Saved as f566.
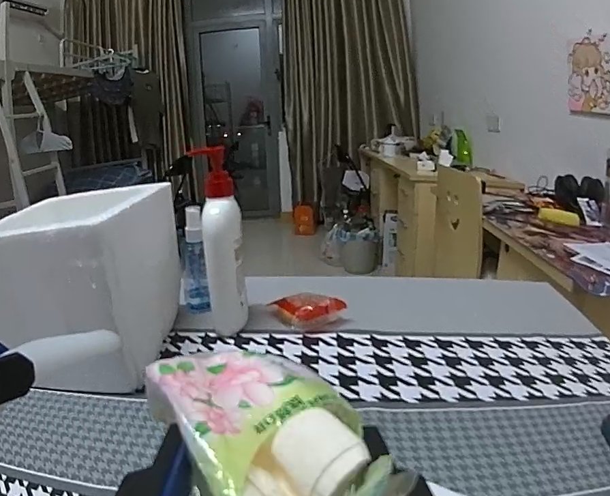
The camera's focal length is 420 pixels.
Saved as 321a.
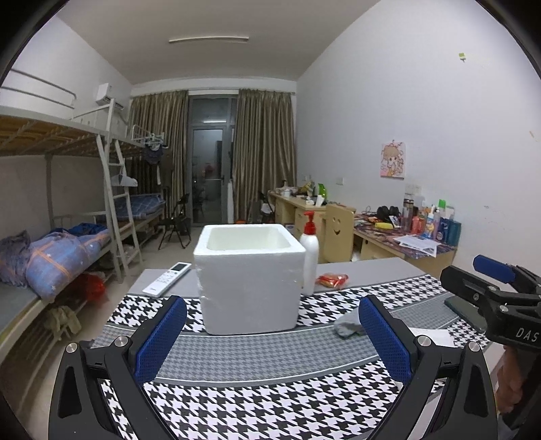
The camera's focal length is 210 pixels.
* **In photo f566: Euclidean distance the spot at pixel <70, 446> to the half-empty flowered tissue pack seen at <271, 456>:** 0.27 m
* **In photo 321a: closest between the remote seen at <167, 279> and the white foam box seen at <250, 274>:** the white foam box
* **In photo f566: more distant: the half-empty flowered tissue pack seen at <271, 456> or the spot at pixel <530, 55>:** the spot at pixel <530, 55>
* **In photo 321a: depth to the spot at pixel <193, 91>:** 3.14 m
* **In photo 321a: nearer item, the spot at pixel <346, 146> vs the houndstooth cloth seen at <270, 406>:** the houndstooth cloth seen at <270, 406>
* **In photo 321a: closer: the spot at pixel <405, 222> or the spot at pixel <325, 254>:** the spot at pixel <405, 222>
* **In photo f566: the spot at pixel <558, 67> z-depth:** 1.39 m
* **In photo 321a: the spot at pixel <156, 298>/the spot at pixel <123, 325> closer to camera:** the spot at pixel <123, 325>
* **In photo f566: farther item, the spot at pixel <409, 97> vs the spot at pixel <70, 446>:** the spot at pixel <409, 97>
